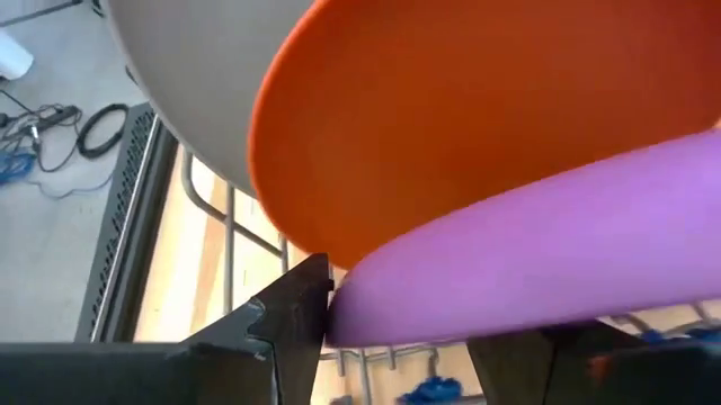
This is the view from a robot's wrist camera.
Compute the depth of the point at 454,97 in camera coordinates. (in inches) Maybe 5.1 in.
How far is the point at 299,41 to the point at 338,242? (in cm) 8.3 cm
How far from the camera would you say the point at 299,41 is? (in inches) I'd say 4.1 in.
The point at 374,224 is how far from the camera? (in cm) I'd estimate 15.9 cm.
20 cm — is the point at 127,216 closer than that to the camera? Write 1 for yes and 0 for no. 0
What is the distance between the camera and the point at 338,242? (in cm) The point at 338,242 sits about 15.8 cm away.
